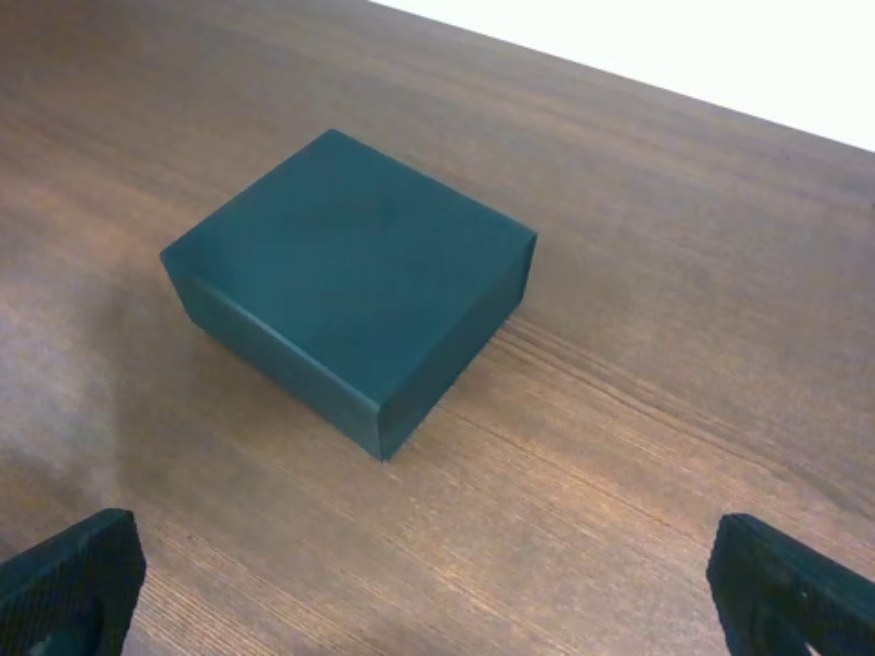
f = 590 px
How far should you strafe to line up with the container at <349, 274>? Left 5.5 centimeters
